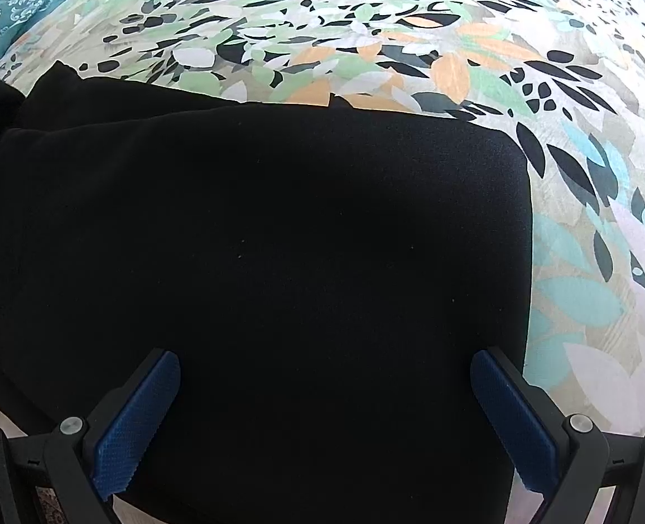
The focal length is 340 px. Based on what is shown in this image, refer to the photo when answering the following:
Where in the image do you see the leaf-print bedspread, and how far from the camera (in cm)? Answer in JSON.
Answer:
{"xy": [429, 34], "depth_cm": 20.8}

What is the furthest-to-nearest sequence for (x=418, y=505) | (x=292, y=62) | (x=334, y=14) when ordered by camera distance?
1. (x=334, y=14)
2. (x=292, y=62)
3. (x=418, y=505)

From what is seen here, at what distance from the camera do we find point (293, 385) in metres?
0.108

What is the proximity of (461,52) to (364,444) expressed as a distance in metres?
0.242

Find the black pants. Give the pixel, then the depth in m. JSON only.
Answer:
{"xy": [262, 269], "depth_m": 0.123}

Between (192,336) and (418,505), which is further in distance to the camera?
(192,336)

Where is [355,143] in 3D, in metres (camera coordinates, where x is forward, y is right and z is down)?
(0.133, 0.013, -0.048)

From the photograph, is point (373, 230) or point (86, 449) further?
point (373, 230)

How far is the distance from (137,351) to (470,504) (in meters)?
0.133

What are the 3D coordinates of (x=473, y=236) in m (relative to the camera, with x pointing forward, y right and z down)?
(0.121, 0.057, -0.009)

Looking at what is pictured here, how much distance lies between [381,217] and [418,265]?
0.023 metres

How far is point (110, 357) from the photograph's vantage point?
114 millimetres

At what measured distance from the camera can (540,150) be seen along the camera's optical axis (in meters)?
0.154

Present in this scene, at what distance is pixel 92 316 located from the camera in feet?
0.395

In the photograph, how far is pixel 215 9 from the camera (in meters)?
0.262

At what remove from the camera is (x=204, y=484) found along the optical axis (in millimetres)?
95

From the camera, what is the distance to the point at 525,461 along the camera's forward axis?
0.211ft

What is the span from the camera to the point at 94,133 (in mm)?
153
